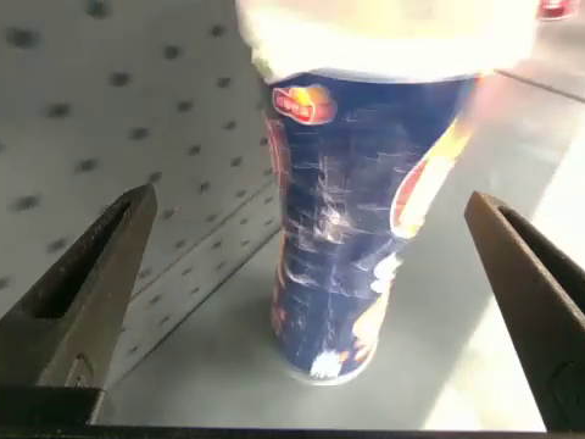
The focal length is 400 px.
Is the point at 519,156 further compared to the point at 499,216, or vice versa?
the point at 519,156

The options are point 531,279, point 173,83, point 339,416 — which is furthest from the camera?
point 339,416

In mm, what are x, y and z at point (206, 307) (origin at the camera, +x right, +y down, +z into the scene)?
(-57, 59, 262)

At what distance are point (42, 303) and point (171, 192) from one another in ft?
0.378

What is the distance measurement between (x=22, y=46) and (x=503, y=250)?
0.481 feet

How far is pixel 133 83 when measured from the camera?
147 millimetres

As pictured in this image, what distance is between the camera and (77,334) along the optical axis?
7.8 centimetres

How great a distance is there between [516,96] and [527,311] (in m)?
0.437

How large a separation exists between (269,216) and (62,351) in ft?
0.719

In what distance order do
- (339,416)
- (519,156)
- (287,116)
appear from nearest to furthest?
(287,116) → (339,416) → (519,156)

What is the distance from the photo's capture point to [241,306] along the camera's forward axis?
0.867ft

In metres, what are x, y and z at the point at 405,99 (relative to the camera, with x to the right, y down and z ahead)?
(0.029, -0.031, 0.104)

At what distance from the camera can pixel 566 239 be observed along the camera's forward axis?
0.324m

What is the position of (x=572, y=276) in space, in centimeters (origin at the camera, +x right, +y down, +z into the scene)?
(6.4, 1.3, 9.3)

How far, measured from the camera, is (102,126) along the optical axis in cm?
14.5

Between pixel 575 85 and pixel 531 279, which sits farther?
pixel 575 85

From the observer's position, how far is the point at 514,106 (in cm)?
44.1

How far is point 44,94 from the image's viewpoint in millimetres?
123

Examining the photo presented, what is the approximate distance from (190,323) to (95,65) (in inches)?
6.71

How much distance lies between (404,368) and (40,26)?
24.4 cm

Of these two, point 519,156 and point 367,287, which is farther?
point 519,156

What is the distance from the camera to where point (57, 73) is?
0.404 ft

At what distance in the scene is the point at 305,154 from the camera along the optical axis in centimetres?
12.6
